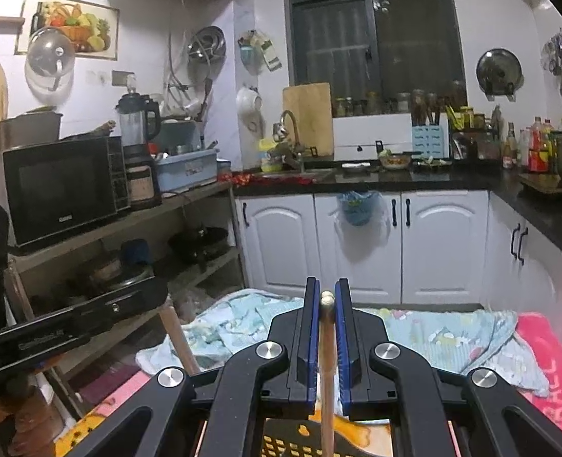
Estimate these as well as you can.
Query: What's the as-the-crow-flies distance from the surface at column 241, row 50 to the microwave near column 62, row 187? Round it.
Result: approx. 1.5 m
Query: Find the distance between the surface at column 178, row 240 and the camera. Round it.
Result: approx. 1.6 m
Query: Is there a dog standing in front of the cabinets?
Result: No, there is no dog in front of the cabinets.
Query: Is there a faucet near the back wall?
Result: Yes, there is.
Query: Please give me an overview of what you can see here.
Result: I can see a busy kitchen with white cupboards under a dark countertop, and bottles and utensils along the back. On the left, open shelves hold a black microwave, a blender and some pots. In front of me are black gripper parts and an upright wooden stick, with a patterned cloth behind them.
Query: How far away from the viewer does the surface at column 245, row 201 sit? Round it.
Result: approx. 1.6 m
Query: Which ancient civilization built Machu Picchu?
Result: Machu Picchu was built by the Inca civilization in the 15th century.
Query: Measured from the camera, is the surface at column 441, row 124 farther than the microwave near column 62, row 187?
Result: yes
